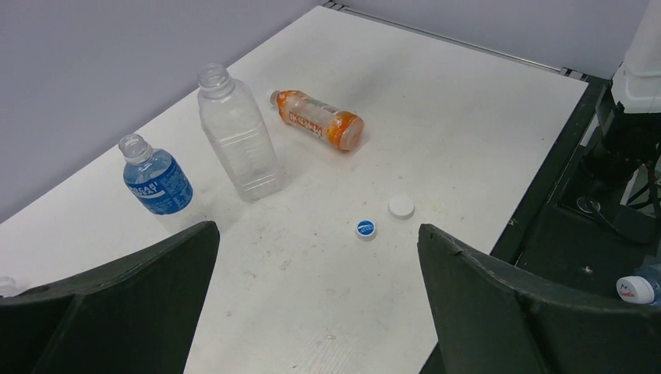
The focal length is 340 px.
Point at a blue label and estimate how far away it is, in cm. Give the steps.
Location: (164, 194)
Edges: (142, 202), (187, 179)
Span in the image = √((187 - 142)² + (202 - 179)²) = 51 px
Real span ≈ 6.1 cm
Distance from the camera = focal length · real span / span in the image = 340 · 6.1 / 51 = 40.7 cm
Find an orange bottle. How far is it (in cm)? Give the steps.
Location: (331, 124)
Edges: (309, 132), (322, 102)
Span in the image = √((322 - 309)² + (132 - 102)²) = 33 px
Real span ≈ 5.9 cm
Distance from the camera = focal length · real span / span in the image = 340 · 5.9 / 33 = 60.8 cm
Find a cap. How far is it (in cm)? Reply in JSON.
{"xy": [634, 287], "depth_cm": 38.6}
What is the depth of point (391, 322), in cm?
43.3
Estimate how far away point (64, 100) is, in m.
0.594
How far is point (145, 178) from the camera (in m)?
0.400
